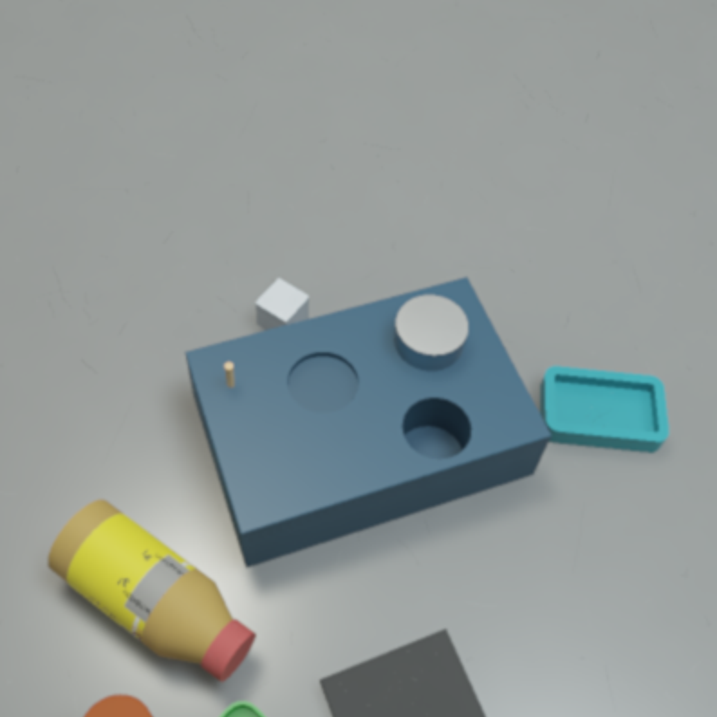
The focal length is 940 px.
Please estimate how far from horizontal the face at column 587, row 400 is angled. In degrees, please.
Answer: 0
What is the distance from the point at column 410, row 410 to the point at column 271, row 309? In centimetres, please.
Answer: 12.5
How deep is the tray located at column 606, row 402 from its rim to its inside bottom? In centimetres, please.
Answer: 1.0
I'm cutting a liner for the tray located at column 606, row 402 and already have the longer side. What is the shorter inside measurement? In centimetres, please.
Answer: 3.6
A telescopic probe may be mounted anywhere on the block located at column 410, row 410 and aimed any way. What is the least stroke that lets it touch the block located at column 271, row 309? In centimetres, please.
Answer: 2.0
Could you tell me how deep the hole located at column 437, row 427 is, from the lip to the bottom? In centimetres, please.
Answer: 3.6
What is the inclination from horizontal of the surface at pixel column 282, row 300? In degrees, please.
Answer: 0
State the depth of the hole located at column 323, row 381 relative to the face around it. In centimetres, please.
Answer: 0.5
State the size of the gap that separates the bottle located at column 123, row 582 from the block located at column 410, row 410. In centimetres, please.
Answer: 2.3
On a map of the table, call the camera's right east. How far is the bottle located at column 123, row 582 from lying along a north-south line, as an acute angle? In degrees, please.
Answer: 59
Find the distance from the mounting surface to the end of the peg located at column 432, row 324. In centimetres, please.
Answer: 1.9
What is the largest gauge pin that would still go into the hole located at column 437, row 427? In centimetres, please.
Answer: 4.1
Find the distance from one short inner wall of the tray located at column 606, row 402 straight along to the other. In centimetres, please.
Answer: 6.6
